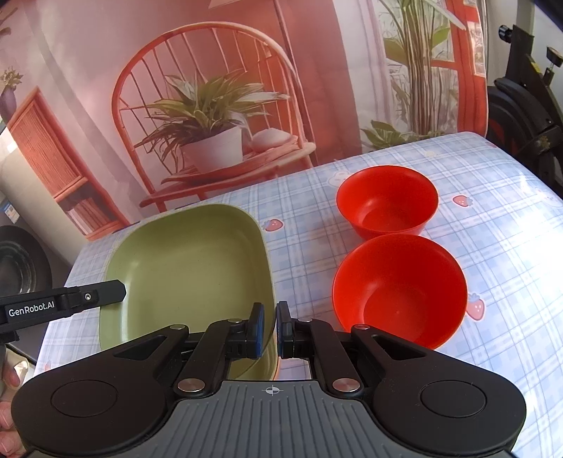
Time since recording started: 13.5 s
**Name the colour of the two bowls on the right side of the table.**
The two bowls are red.

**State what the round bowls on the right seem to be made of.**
They seem to be made of plastic.

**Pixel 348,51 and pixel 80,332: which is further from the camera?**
Pixel 348,51 is the more distant one.

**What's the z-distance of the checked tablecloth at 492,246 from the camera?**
About 225 mm.

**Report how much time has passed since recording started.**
13.5 s

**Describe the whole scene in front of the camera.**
A black gripper reaches over a table with a light checked covering, where several round containers stand. Behind the table is a printed backdrop showing a potted plant on a chair. Dark equipment is partly visible at the edges of the photo.

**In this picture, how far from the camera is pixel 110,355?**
The camera is 63 mm from pixel 110,355.

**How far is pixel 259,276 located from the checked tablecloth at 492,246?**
That's roughly 272 mm.

